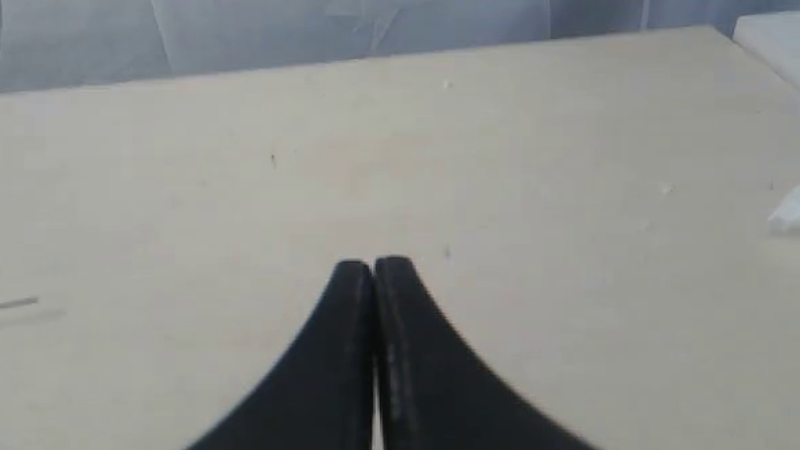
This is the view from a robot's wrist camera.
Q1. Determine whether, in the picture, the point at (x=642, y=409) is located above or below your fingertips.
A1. Below.

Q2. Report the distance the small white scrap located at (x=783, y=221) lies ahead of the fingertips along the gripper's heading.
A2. 26.4 centimetres.

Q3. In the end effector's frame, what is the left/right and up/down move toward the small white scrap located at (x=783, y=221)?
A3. 25.8 centimetres to the right, 12.3 centimetres down.

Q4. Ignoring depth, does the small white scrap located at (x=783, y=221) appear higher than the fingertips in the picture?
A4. Yes.

